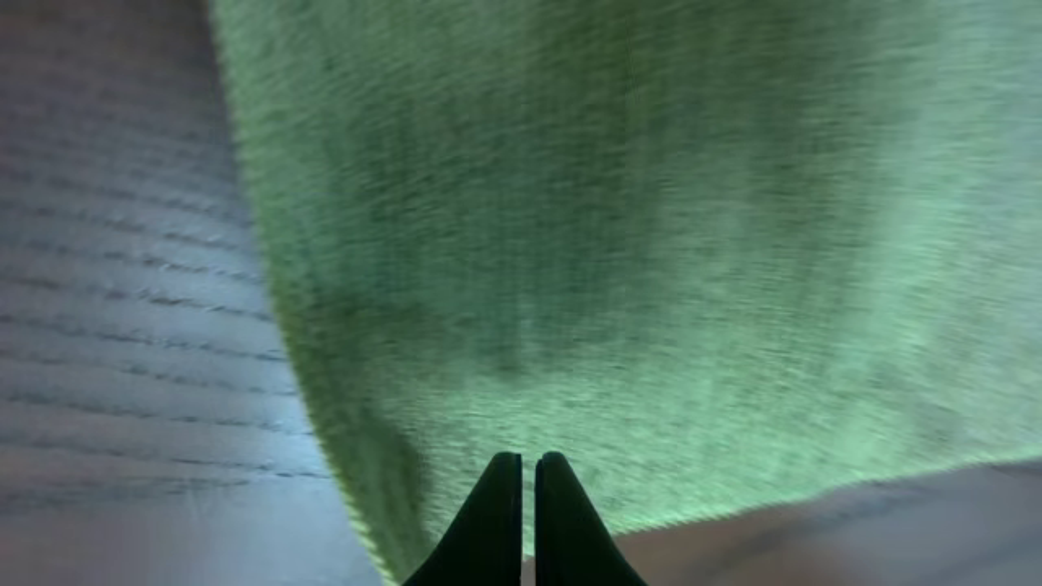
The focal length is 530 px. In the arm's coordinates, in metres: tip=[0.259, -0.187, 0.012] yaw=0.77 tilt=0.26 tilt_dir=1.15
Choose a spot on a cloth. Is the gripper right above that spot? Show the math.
Cloth: at (648, 220)
Going straight down, the gripper lands at: (498, 419)
Gap right in the picture ≈ 0.030 m
Gap up in the picture ≈ 0.042 m
Picture right, in the arm's axes = (cos(yaw), sin(yaw)) = (cos(0.77), sin(0.77)) = (0.718, 0.696)
Picture up, in the arm's axes = (-sin(yaw), cos(yaw)) = (-0.696, 0.718)
Move = gap right · picture right + gap up · picture up = 0.030 · (0.718, 0.696) + 0.042 · (-0.696, 0.718) = (-0.008, 0.051) m
Target = tip + move = (0.259, -0.187) + (-0.008, 0.051) = (0.251, -0.136) m
Length of the move = √((-0.008)² + 0.051²) = 0.052 m
Lined up (within 0.02 m)? 0.052 ≥ 0.02, so no
